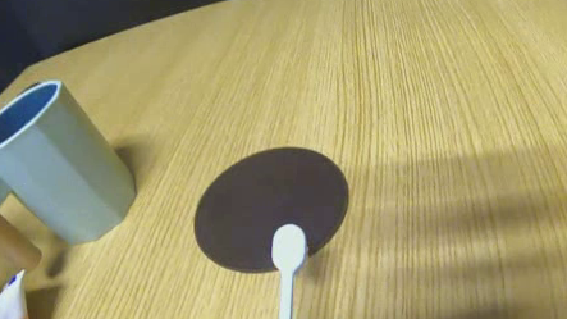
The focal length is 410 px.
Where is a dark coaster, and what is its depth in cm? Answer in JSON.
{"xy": [280, 188], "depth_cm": 23.1}
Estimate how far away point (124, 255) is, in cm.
22.8
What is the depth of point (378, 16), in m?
0.369
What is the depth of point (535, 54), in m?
0.252
